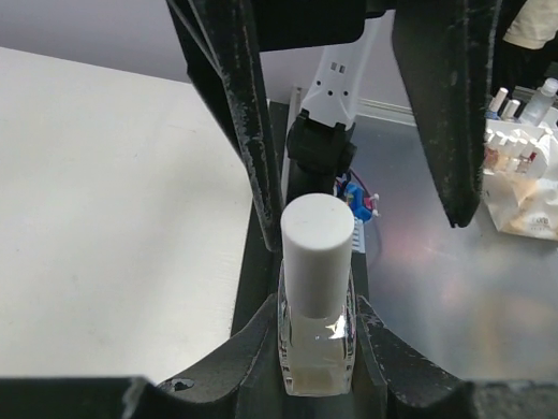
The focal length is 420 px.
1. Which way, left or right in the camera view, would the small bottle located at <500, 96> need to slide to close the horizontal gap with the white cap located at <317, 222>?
left
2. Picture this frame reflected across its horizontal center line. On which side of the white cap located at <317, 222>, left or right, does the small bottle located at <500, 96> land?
right
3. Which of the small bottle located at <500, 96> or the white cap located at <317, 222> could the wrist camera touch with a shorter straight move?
the white cap
